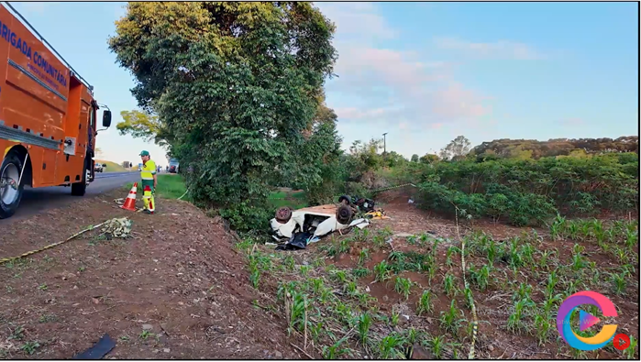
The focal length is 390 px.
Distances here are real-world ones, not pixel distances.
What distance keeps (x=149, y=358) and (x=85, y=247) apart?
129 inches

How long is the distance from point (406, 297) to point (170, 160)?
4696 cm

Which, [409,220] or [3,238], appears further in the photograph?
[409,220]

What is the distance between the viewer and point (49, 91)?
25.9 feet

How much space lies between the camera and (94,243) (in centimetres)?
583

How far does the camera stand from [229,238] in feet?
33.8

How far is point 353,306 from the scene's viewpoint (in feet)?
22.3

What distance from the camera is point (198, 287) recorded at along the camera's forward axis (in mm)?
4754

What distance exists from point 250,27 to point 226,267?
30.1ft

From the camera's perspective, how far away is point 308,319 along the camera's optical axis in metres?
5.24

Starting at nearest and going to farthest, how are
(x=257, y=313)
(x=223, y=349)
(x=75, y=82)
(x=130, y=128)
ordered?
(x=223, y=349)
(x=257, y=313)
(x=75, y=82)
(x=130, y=128)

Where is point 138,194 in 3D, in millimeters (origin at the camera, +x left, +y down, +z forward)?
(6436, 488, 13734)

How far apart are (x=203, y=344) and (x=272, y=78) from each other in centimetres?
1101

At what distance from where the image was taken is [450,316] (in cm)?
624

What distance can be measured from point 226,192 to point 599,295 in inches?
433

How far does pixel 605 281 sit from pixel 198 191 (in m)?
12.1

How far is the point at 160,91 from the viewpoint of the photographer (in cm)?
1533

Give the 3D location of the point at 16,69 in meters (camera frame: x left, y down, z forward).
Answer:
(5.02, -1.85, 6.39)

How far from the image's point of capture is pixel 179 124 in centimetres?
1338

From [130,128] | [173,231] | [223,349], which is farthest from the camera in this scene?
[130,128]

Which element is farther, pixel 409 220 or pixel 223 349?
pixel 409 220

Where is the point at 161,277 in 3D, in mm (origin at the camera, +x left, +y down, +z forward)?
(1967, 1194, 4805)

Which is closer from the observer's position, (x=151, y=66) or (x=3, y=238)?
(x=3, y=238)
